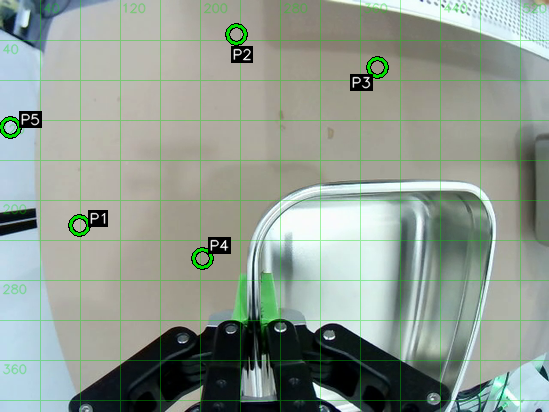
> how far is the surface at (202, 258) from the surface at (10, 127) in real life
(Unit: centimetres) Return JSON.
{"estimate_cm": 99.5}
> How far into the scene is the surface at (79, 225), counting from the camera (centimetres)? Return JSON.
{"estimate_cm": 32.8}
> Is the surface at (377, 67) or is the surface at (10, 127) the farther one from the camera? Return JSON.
{"estimate": "surface at (10, 127)"}
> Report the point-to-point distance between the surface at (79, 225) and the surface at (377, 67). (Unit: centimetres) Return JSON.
{"estimate_cm": 40.9}
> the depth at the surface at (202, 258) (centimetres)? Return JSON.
{"estimate_cm": 34.5}
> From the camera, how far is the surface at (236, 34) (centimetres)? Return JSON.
{"estimate_cm": 31.9}
